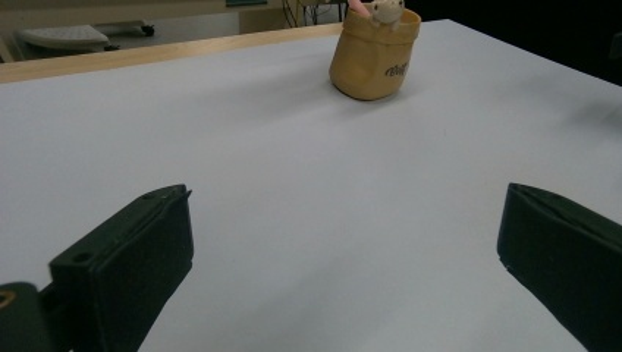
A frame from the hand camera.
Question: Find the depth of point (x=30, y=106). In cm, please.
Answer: 26.0 centimetres

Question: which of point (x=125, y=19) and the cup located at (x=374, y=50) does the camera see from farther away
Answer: Point (x=125, y=19)

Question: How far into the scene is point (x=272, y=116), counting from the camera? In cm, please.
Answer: 29.2 centimetres

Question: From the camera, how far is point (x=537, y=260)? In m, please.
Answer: 0.077 metres

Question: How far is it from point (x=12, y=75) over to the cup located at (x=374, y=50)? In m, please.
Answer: 0.344 metres

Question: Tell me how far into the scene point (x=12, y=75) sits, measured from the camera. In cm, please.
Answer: 30.0 centimetres

